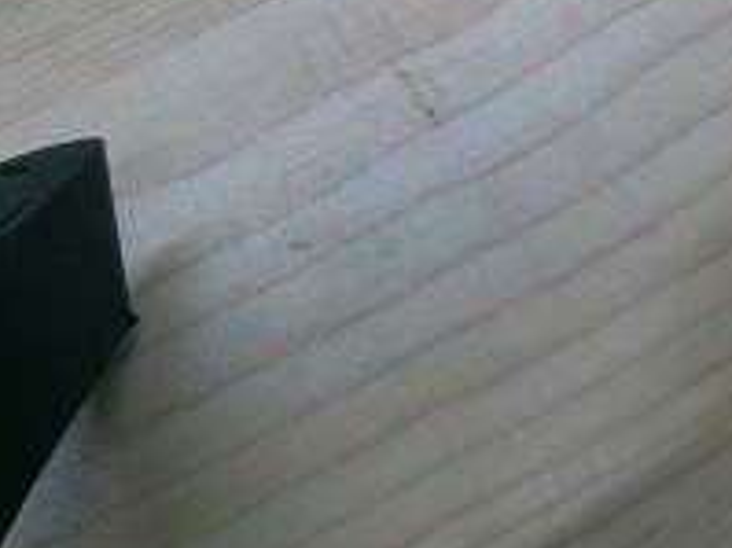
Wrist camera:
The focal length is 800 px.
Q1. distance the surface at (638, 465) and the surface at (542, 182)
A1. approximately 3.8 cm

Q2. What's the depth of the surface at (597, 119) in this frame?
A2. approximately 10.8 cm

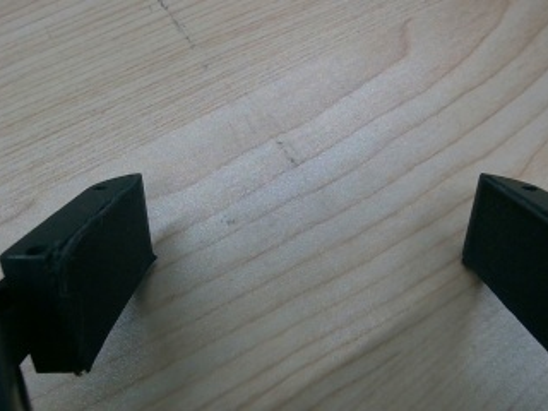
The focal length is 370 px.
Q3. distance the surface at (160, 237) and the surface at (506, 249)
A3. approximately 8.5 cm

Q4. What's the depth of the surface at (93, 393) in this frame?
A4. approximately 8.7 cm

